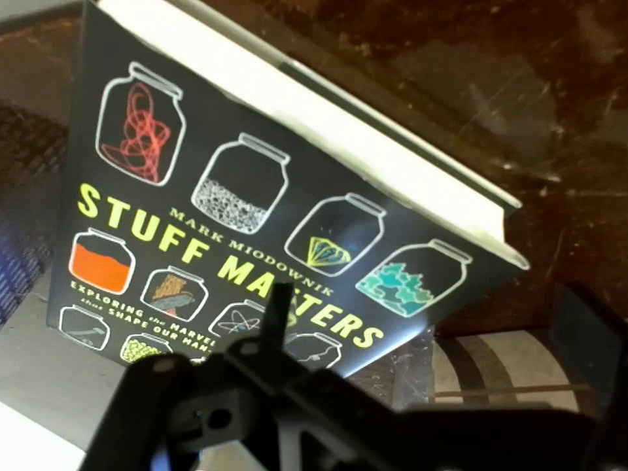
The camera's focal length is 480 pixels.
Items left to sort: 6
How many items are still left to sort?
There are 6 items left to sort.
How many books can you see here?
Just one
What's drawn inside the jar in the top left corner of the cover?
A red tangled squiggle
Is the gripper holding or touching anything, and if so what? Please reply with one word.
Unclear
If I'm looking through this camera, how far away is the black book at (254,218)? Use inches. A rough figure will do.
Its depth is about 7 inches.
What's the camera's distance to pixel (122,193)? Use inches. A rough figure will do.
Estimated at 7 inches.
